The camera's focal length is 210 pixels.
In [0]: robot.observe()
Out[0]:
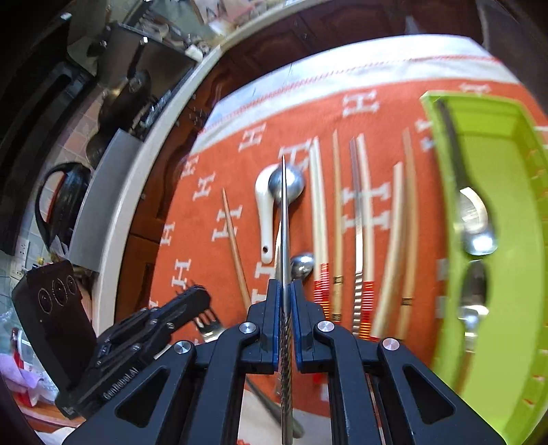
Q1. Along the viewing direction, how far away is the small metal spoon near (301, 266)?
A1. About 0.188 m

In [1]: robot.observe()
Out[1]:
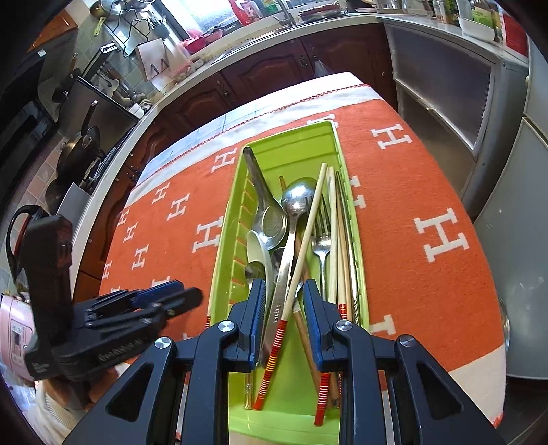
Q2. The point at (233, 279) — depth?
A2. About 0.183 m

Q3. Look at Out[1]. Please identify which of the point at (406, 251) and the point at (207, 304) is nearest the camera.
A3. The point at (406, 251)

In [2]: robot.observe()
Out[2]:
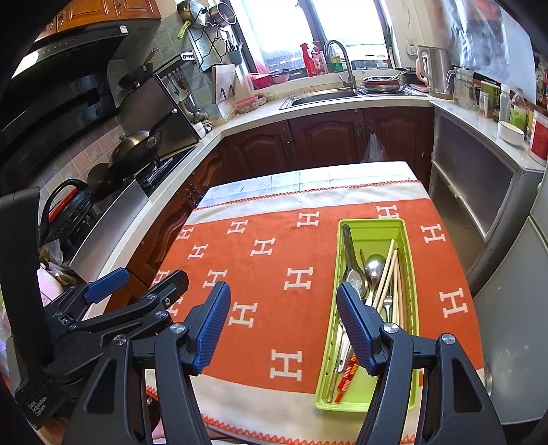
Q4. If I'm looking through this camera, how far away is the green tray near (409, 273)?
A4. About 0.267 m

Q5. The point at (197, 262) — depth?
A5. About 0.458 m

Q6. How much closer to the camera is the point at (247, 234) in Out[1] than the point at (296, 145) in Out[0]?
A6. 0.052 m

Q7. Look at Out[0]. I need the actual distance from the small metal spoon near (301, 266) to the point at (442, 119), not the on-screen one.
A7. About 0.181 m

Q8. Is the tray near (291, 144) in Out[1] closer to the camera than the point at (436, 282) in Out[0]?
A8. No

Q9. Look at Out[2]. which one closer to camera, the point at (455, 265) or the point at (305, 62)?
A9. The point at (455, 265)

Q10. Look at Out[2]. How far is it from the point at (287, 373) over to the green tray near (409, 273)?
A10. About 0.227 m

